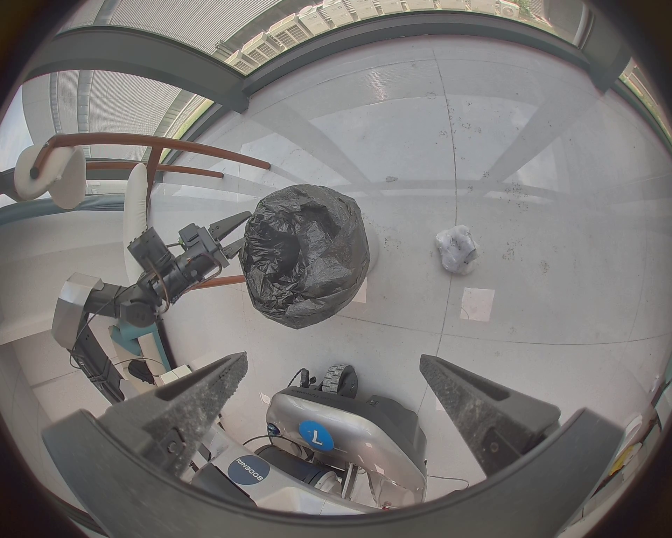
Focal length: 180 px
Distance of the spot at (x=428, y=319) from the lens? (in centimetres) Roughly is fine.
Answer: 44 centimetres
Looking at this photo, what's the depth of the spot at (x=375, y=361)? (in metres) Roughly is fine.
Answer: 0.52 metres
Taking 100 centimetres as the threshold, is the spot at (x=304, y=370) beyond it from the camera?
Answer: No
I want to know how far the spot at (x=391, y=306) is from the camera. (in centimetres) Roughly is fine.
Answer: 48 centimetres
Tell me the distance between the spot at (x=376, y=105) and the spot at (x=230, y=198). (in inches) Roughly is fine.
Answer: 27 inches
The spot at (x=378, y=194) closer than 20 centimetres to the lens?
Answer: No
